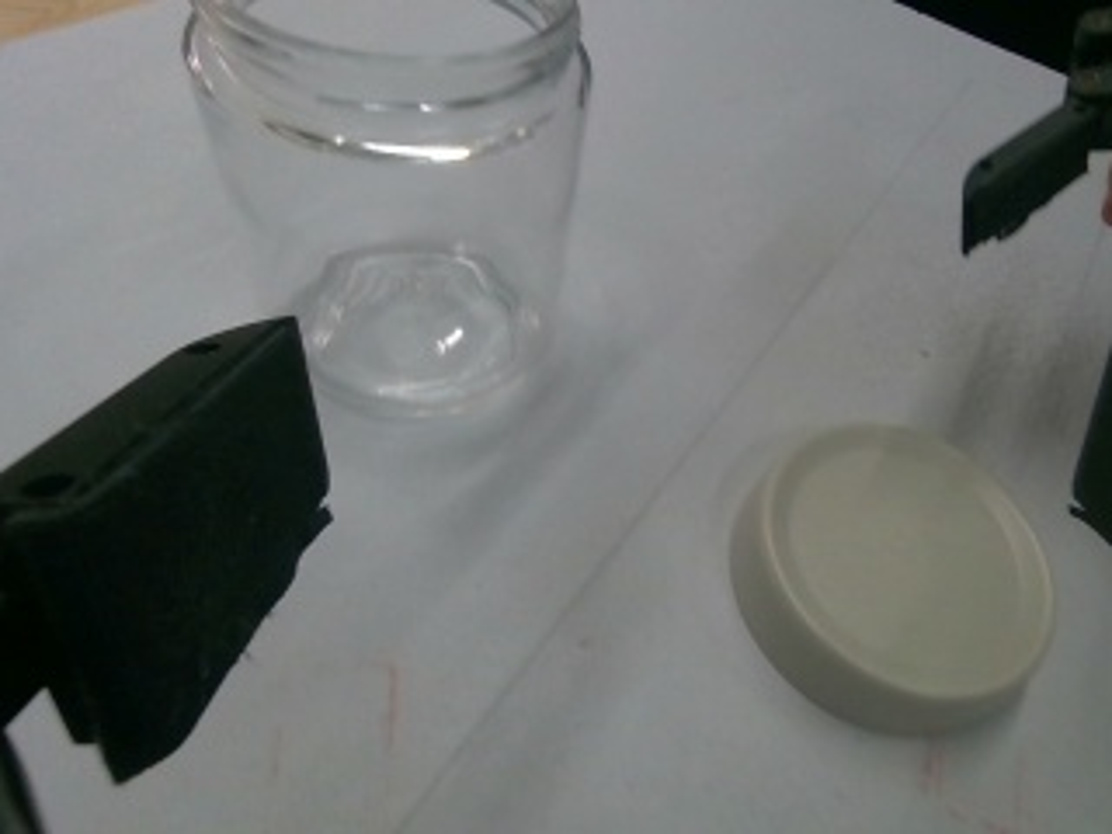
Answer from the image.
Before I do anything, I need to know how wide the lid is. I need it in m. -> 0.078
